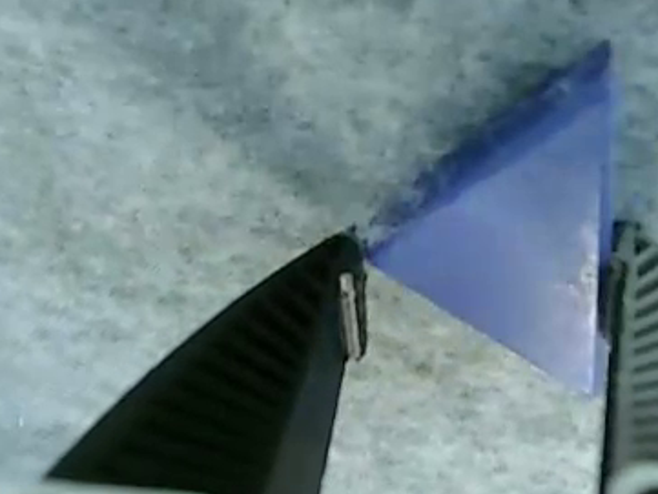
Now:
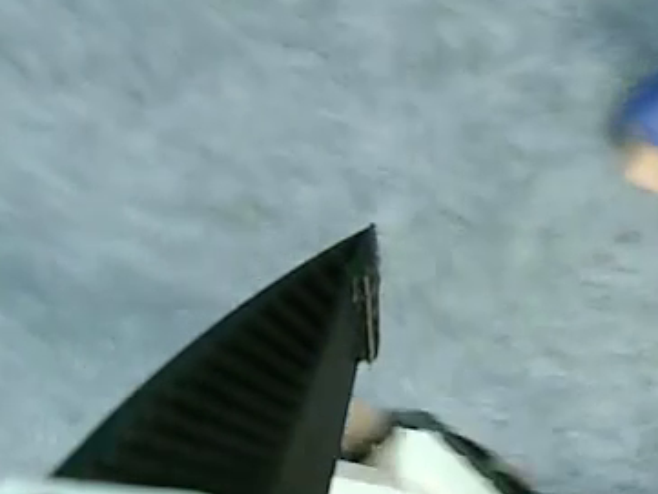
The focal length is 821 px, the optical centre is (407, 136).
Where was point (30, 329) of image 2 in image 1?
out of view
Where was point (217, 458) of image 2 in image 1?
on the gripper
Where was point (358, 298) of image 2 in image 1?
on the gripper
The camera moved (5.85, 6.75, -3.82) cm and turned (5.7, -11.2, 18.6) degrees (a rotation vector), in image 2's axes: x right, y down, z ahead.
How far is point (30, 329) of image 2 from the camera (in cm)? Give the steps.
In image 1: out of view, so can't triangulate
Estimated depth ≈ 24.2 cm
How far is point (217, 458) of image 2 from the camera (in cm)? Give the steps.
In image 1: it moves with the camera, so can't triangulate
Estimated depth ≈ 8.6 cm
